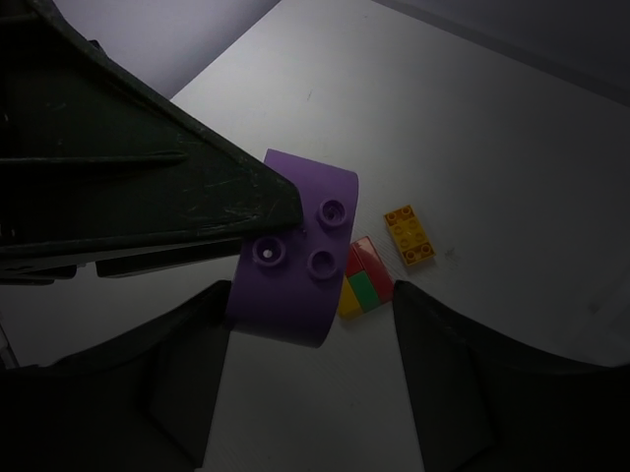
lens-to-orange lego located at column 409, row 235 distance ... 0.396 m
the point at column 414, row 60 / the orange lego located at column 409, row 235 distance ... 0.266 m
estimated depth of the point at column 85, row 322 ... 0.470 m
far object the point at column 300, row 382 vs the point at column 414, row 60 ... the point at column 414, row 60
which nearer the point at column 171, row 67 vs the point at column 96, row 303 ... the point at column 96, row 303
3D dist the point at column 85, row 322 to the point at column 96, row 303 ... 0.025 m
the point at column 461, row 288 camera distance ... 0.381 m
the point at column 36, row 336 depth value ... 0.478 m
